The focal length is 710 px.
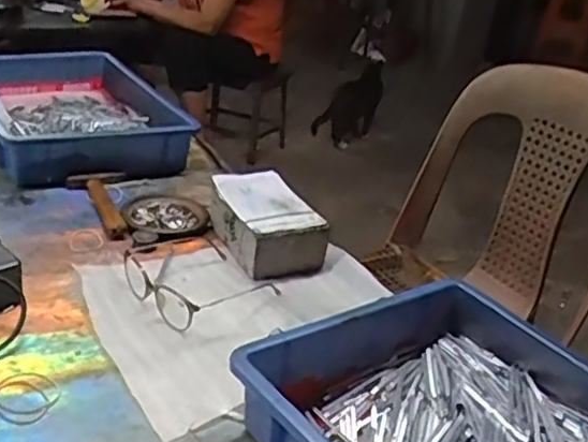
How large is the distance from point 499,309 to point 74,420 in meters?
0.407

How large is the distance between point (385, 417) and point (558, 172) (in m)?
0.557

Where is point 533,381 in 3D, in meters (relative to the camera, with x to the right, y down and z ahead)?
(0.223, 0.149, 0.658)

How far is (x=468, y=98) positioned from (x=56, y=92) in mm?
691

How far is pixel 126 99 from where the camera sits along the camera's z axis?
1.175 meters

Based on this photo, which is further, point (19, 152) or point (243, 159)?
point (243, 159)

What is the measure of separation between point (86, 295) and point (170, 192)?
0.281m

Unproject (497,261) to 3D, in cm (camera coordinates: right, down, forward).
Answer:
(32.8, 6.5, 114.4)

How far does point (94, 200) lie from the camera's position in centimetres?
91.3

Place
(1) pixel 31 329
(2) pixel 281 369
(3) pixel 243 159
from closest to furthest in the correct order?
(2) pixel 281 369
(1) pixel 31 329
(3) pixel 243 159

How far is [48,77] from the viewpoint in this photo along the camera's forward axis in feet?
3.999

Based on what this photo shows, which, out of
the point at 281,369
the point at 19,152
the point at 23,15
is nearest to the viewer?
the point at 281,369

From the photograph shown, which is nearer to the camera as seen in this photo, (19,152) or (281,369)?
(281,369)

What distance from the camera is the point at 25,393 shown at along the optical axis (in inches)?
23.80

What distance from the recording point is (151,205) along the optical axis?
0.921 meters

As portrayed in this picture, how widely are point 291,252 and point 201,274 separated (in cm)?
10.6

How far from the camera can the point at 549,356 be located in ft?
2.140

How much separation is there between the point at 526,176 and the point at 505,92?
0.132 m

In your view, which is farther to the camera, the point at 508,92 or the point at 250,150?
the point at 250,150

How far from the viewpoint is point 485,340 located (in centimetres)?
70.0

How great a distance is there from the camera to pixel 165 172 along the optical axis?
40.10 inches

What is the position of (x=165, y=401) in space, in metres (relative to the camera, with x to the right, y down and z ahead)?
(-0.113, 0.159, 0.615)

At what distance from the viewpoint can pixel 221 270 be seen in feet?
2.687
